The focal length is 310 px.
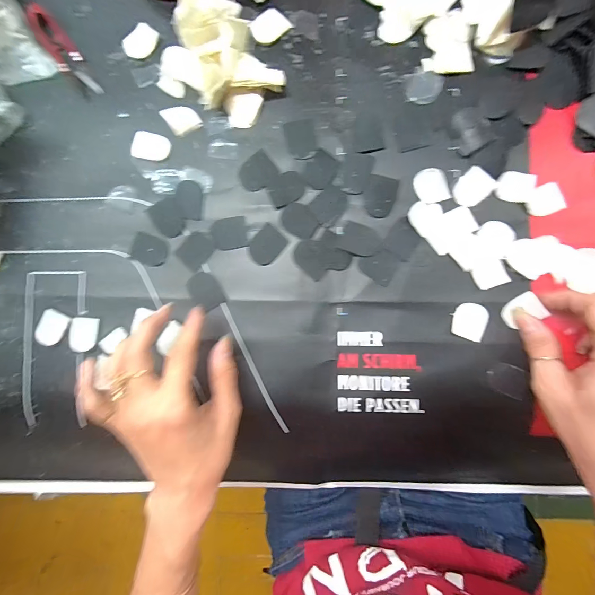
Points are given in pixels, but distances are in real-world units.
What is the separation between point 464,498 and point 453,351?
0.194 m

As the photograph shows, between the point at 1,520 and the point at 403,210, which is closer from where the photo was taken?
the point at 403,210

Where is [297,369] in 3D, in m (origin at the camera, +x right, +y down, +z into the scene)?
(0.000, 0.063, 0.272)

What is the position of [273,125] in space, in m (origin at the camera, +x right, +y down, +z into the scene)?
(-0.022, -0.153, 0.277)

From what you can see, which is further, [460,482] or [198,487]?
[460,482]

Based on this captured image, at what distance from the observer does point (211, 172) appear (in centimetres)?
28.2

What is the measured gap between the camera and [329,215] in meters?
0.272

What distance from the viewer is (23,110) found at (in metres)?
0.291

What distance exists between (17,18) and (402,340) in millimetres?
445

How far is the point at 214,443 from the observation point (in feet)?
0.754

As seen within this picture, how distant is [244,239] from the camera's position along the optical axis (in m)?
0.279

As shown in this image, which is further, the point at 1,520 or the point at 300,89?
the point at 1,520

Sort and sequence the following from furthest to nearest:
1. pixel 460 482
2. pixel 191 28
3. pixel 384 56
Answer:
pixel 460 482, pixel 384 56, pixel 191 28

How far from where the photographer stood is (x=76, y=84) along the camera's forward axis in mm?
292

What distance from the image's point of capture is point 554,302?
241 mm

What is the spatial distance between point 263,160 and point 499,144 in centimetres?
19.7

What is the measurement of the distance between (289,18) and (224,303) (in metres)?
0.259

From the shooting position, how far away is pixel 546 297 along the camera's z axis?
0.806 ft

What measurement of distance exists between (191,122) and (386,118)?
17.5 centimetres

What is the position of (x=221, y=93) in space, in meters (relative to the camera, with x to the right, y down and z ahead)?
(-0.064, -0.173, 0.264)

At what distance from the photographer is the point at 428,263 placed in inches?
10.45

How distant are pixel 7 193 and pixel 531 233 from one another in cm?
47.3

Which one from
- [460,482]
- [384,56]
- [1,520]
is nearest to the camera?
[384,56]
